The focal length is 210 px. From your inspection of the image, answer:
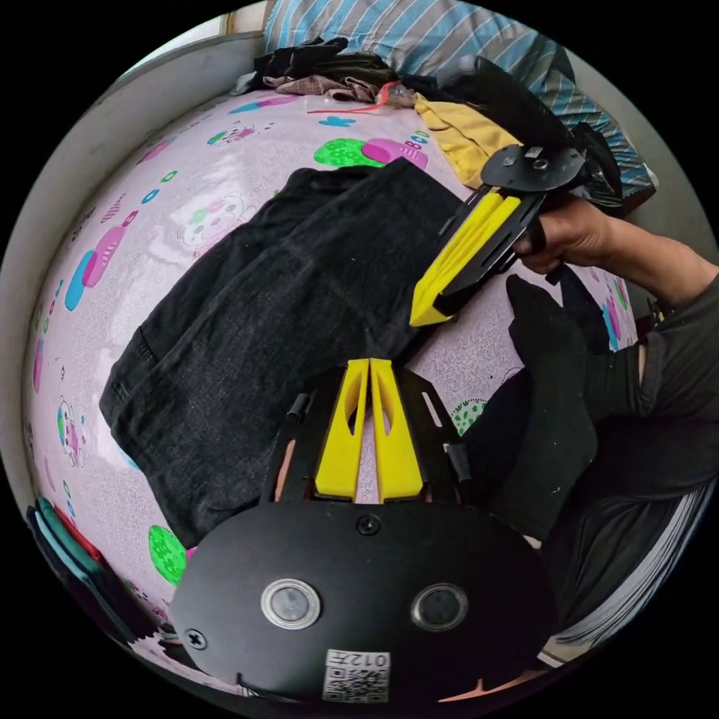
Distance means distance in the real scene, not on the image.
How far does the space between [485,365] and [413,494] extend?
242 millimetres

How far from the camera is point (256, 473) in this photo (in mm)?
164

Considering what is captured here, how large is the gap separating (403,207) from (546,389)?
29.6 cm

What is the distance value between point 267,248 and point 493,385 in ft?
1.079

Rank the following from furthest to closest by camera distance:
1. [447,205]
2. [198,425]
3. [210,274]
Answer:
[447,205] → [210,274] → [198,425]

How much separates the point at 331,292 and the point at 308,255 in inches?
2.05

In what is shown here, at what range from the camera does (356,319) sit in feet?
0.675

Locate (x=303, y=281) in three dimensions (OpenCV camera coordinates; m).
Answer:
(-0.060, -0.084, 0.201)

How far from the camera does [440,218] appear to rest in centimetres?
25.0

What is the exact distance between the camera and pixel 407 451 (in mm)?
73

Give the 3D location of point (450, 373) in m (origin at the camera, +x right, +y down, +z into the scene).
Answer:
(0.104, 0.010, 0.240)

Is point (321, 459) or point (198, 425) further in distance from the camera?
point (198, 425)

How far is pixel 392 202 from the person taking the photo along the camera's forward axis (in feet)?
0.786

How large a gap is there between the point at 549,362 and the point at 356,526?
25.7 cm

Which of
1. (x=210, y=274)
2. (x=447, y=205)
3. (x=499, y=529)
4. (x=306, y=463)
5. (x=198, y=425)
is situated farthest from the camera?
(x=447, y=205)

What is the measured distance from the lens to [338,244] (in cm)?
21.5

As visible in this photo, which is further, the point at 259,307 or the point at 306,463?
the point at 259,307

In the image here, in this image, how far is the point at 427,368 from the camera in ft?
0.773

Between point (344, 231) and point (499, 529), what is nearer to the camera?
point (499, 529)

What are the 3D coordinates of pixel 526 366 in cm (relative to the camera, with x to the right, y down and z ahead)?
(22.2, 0.2, 23.6)

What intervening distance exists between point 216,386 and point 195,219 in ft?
0.928

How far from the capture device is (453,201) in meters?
0.258

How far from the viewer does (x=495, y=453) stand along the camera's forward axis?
203mm
